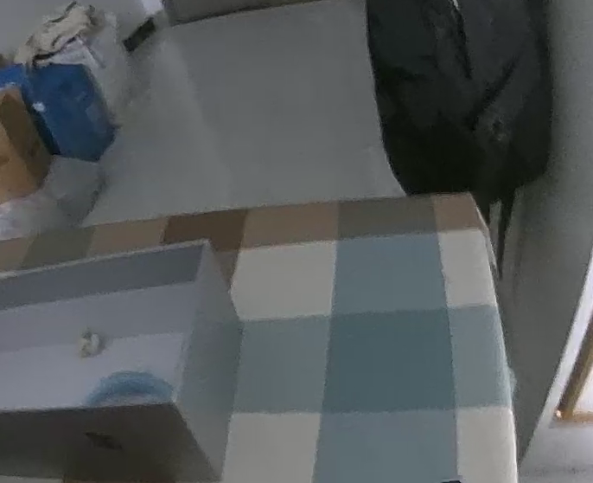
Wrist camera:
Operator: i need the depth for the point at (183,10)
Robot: 2432 mm
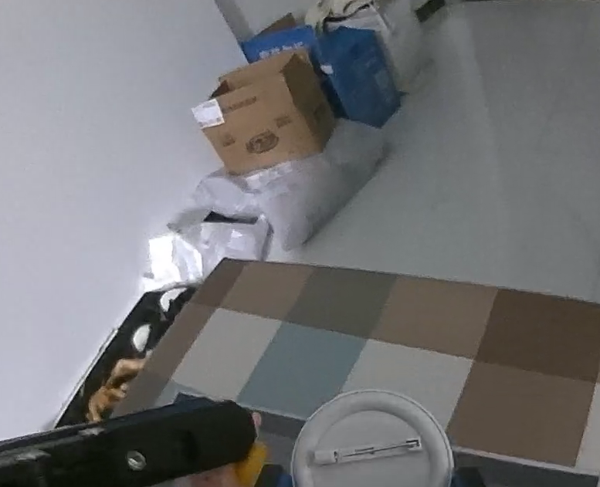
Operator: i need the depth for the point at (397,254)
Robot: 933 mm
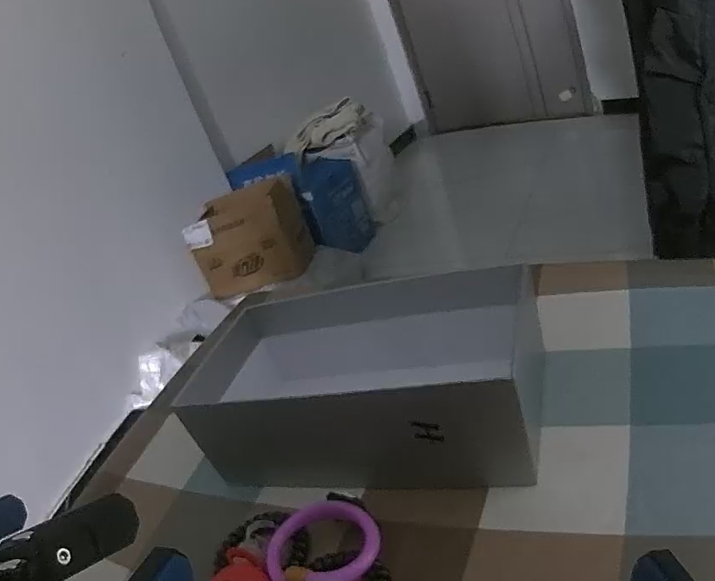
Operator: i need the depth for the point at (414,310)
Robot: 298 mm
